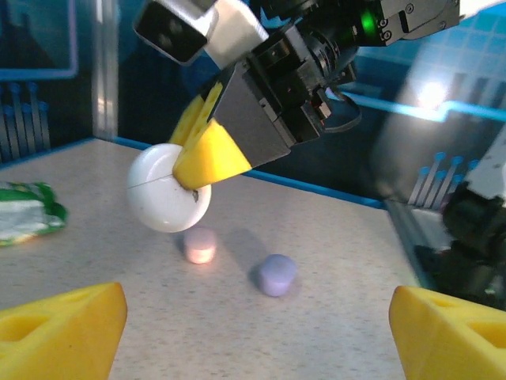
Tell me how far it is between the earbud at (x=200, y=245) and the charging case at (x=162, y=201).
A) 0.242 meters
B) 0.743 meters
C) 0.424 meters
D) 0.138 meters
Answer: A)
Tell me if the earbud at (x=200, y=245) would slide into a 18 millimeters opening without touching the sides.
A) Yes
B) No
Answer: B)
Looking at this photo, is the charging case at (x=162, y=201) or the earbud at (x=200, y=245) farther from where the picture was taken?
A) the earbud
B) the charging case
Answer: A)
